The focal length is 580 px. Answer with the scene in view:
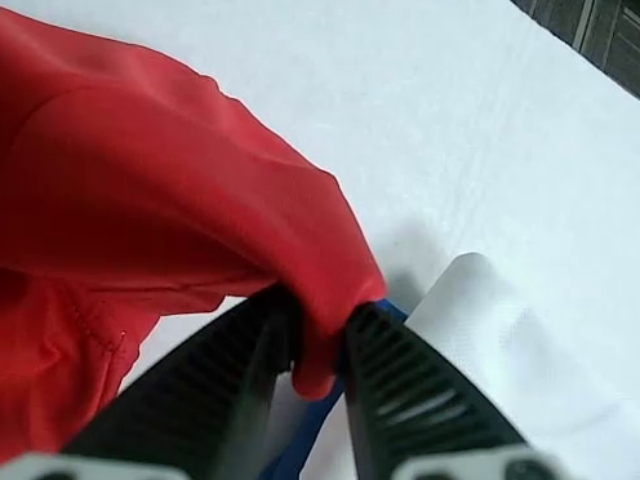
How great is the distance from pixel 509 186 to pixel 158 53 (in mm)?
176

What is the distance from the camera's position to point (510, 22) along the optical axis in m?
0.31

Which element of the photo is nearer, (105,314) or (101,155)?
(101,155)

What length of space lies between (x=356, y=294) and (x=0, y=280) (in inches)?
4.57

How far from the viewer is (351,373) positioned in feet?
0.36

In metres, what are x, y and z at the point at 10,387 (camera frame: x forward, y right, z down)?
(0.185, -0.094, 0.045)

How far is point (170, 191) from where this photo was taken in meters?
0.14

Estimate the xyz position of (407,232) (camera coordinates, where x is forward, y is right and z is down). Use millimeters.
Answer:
(262, 40, -3)

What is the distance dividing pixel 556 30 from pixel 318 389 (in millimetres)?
1414

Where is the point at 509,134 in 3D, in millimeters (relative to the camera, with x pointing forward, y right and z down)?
(295, 98, -54)

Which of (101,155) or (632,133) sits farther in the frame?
(632,133)

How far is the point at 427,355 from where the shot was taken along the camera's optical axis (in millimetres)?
110

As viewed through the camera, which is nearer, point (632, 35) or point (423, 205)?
point (423, 205)

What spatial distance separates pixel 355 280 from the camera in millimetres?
138

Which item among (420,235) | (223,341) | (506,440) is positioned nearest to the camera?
(506,440)

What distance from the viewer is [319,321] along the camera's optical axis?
5.05 inches

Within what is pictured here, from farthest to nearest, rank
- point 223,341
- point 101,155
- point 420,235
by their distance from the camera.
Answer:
point 420,235, point 101,155, point 223,341

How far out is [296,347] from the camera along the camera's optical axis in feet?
0.44

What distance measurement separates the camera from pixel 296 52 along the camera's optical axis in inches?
10.29

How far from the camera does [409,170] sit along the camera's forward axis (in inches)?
10.62

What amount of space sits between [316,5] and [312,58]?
2.8 centimetres

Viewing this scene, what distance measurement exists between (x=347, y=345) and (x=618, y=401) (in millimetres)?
152

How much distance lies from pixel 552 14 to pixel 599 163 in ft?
3.92
